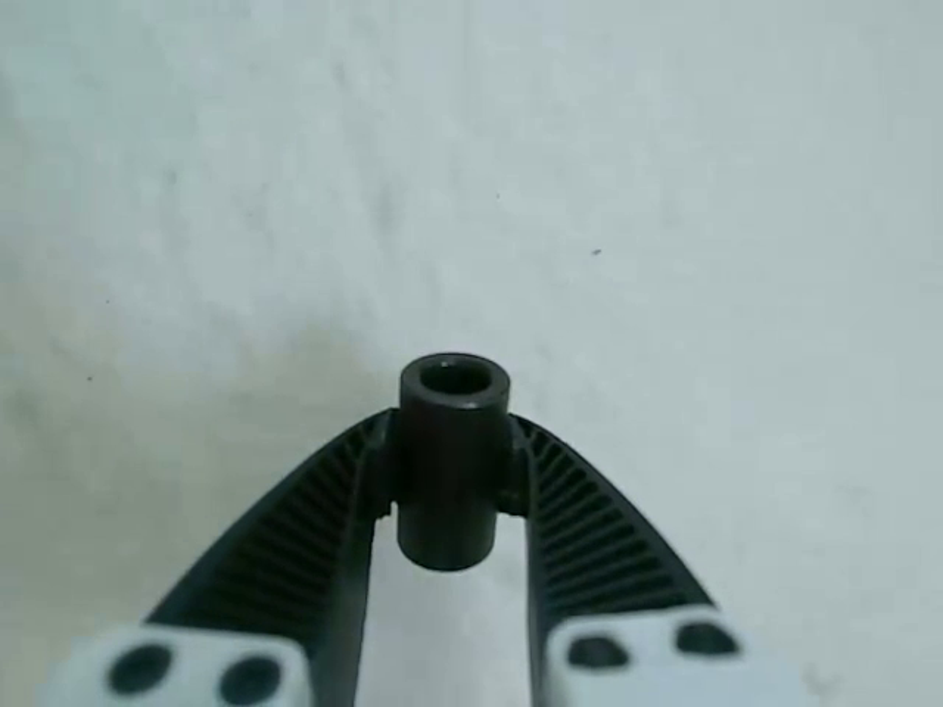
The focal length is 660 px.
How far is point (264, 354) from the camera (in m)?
0.16
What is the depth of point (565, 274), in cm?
16.4
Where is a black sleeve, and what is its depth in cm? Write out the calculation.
Position in the image: (450, 458)
Endpoints: (451, 571), (457, 354)
Apparent size = √((457 - 451)² + (571 - 354)²) = 217 px
Actual size ≈ 4.1 cm
Depth = focal length · actual size / apparent size = 660 · 4.1 / 217 = 12.5 cm
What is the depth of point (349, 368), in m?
0.16
